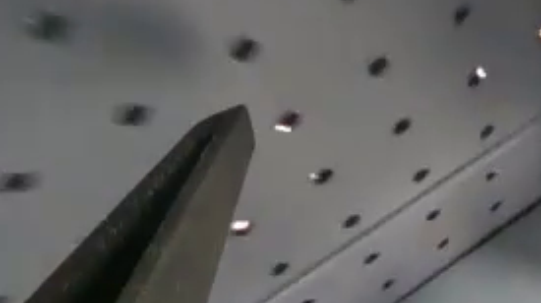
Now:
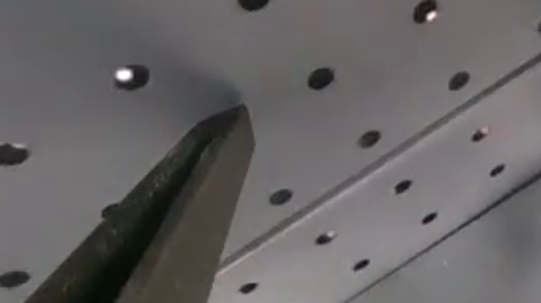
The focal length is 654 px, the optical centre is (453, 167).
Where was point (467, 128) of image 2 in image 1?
[423, 210]
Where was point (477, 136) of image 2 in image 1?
[430, 216]
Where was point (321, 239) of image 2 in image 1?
out of view
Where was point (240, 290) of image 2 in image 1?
out of view
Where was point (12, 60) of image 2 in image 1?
[117, 165]
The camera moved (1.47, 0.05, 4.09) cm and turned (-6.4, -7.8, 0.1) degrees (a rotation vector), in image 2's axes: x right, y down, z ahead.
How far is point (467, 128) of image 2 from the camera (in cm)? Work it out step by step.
Same point in image 1: (423, 210)
Lens distortion: small
With the camera's turn undone = (423, 210) rotated by (6.4, 7.8, -0.1) degrees = (512, 137)
Shift in x = 512 - 467 = 45 px
Pixels from centre = 512 - 453 = 59 px
Depth = (focal length · move right - pixels from centre · move ahead) / shift = (654 · 1.47 - 59 · 4.09) / 45 = (961.38 - 241.31) / 45 = 720.07 / 45 = 16.0 cm
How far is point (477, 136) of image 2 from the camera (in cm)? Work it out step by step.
Same point in image 1: (430, 216)
Lens distortion: small
With the camera's turn undone = (430, 216) rotated by (6.4, 7.8, -0.1) degrees = (519, 143)
Shift in x = 519 - 477 = 42 px
Pixels from centre = 519 - 453 = 66 px
Depth = (focal length · move right - pixels from centre · move ahead) / shift = (654 · 1.47 - 66 · 4.09) / 42 = (961.38 - 269.94) / 42 = 691.44 / 42 = 16.5 cm
